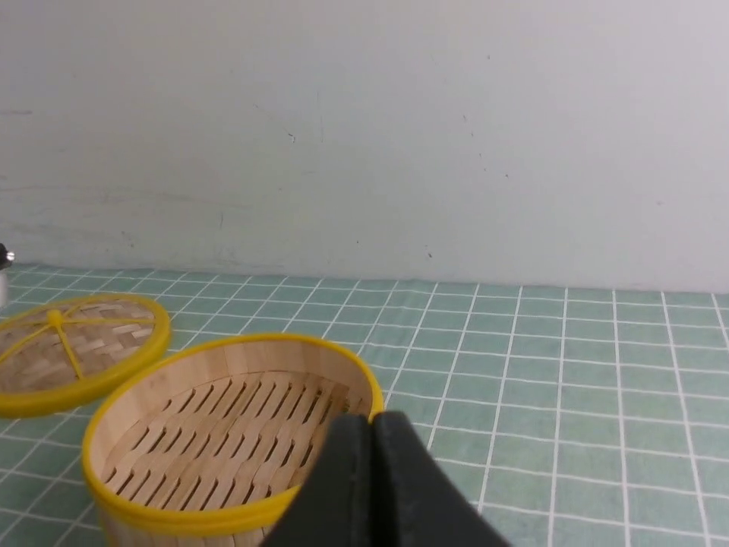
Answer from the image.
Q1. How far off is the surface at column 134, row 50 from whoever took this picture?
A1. 848 millimeters

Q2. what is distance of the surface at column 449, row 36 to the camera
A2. 737 millimeters

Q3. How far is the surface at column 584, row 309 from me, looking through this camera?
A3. 770 millimeters

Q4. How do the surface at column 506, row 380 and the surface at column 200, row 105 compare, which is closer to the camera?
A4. the surface at column 506, row 380

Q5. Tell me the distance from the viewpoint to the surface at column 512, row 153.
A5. 774 millimeters

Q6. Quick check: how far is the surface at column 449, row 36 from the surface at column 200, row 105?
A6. 321 millimeters

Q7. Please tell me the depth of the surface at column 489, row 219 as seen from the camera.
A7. 817 millimeters

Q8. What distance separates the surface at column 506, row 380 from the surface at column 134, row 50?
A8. 594 millimeters

